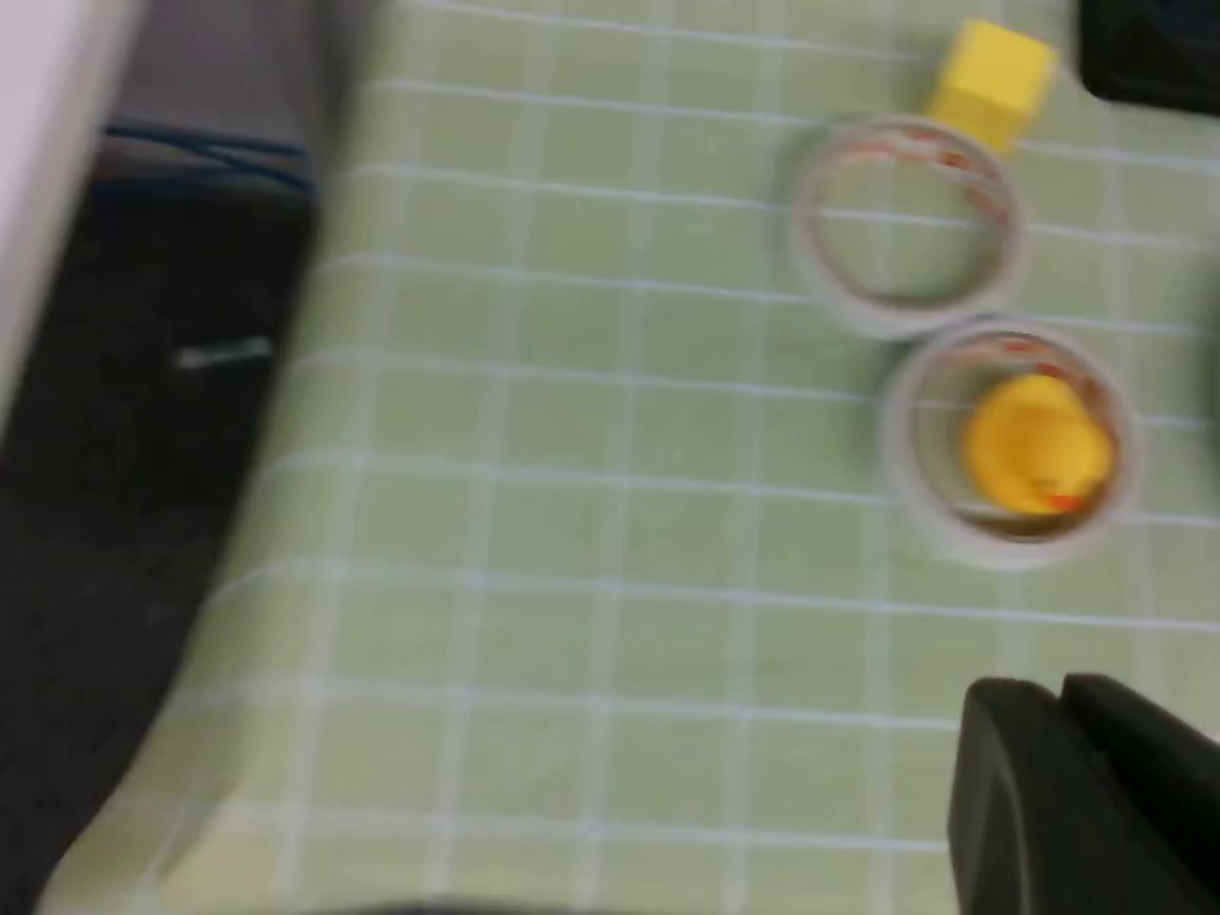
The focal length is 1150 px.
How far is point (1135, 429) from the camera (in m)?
0.426
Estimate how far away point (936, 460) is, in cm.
43.3
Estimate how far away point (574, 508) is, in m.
0.419
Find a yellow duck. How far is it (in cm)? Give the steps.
Position in the image: (1039, 452)
Opposite edges: (990, 391), (1078, 508)
Span in pixels = √((1078 - 990)² + (508 - 391)²) = 146 px
Physical span ≈ 5.3 cm
Depth = focal length × physical span / span in pixels = 1150 × 5.3 / 146 = 41.7 cm
